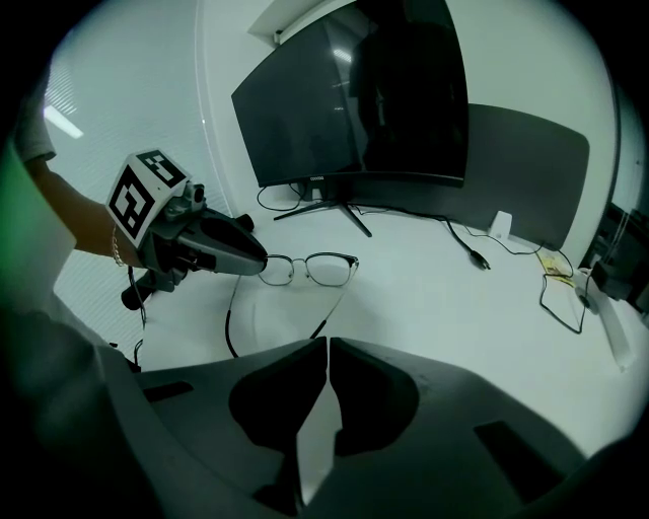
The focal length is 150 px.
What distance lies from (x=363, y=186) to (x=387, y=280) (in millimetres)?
324

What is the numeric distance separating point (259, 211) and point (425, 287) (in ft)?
2.286

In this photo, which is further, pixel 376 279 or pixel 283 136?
pixel 283 136

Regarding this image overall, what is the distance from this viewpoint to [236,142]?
22.05 inches

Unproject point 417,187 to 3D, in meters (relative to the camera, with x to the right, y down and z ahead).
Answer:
(0.214, -0.174, 0.314)

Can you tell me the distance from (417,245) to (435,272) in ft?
0.238

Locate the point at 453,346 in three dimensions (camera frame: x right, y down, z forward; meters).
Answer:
(0.119, 0.081, 0.109)

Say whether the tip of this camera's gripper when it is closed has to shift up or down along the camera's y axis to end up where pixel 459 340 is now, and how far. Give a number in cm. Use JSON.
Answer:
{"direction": "down", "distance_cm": 2.5}

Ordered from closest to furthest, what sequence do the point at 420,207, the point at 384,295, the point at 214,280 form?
the point at 384,295 → the point at 214,280 → the point at 420,207

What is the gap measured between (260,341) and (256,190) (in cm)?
75.3

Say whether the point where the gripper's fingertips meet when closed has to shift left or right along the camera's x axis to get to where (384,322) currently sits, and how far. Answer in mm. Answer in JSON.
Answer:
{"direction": "right", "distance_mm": 67}

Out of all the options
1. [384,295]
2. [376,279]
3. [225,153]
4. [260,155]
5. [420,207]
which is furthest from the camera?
[225,153]

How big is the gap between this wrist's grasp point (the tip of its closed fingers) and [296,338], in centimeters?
6.0

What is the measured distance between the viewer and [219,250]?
0.146 metres

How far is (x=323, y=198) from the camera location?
20.93 inches

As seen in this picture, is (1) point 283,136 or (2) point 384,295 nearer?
(2) point 384,295

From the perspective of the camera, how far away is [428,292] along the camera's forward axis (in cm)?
16.7

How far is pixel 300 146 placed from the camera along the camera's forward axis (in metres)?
0.333

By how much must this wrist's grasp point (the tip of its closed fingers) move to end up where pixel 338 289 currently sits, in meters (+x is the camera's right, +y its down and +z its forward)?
(0.022, -0.015, 0.093)

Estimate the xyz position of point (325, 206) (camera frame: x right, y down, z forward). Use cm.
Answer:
(-0.7, -17.7, 48.6)

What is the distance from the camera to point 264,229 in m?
0.438

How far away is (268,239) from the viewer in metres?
0.374

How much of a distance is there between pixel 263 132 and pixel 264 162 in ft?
0.337

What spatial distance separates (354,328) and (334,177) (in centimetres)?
32.0

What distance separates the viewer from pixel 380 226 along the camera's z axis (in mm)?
331

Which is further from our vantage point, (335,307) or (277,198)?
(277,198)

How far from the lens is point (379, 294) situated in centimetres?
18.0
